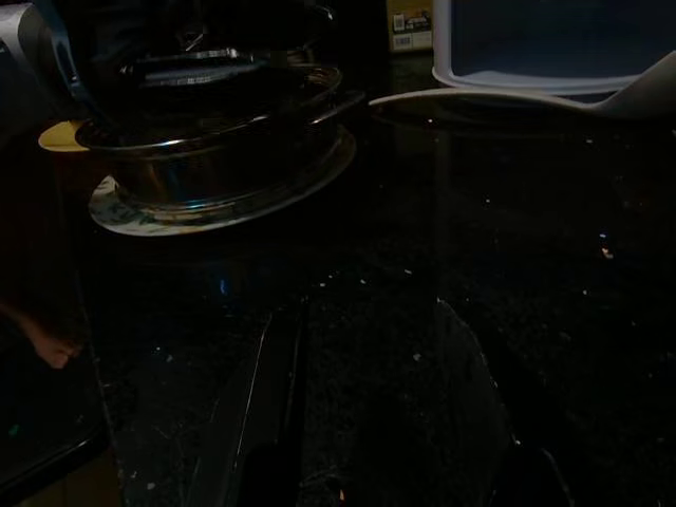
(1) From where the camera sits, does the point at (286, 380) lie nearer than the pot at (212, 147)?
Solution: yes
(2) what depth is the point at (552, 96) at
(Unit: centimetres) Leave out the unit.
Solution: 32.9
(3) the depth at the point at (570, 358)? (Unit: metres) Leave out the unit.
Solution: 0.129
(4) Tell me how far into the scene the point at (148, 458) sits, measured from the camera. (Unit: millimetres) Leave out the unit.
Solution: 114
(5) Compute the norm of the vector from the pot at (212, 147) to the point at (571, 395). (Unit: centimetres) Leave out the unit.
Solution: 18.7
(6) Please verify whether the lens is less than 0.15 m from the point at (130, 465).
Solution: yes
